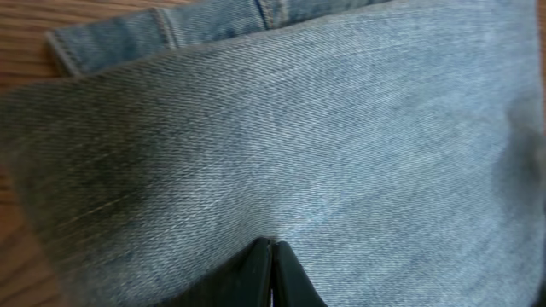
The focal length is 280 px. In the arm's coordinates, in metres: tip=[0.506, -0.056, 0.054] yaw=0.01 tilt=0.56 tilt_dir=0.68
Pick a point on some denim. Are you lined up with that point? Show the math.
Denim: at (323, 129)
Going straight down, the gripper lands at: (251, 232)
Error right in the image ≈ 0.039 m
Error up in the image ≈ 0.042 m
Image right, in the arm's axes = (cos(yaw), sin(yaw)) = (cos(0.01), sin(0.01)) = (1.000, 0.010)
Image up, in the arm's axes = (-sin(yaw), cos(yaw)) = (-0.010, 1.000)
Move = error right × image right + error up × image up = 0.039 × (1.000, 0.010) + 0.042 × (-0.010, 1.000) = (0.039, 0.042) m
Target = tip + move = (0.506, -0.056) + (0.039, 0.042) = (0.545, -0.014) m
Length of the move = √(0.039² + 0.042²) = 0.057 m
Lined up (within 0.02 m)? 0.057 ≥ 0.02, so no
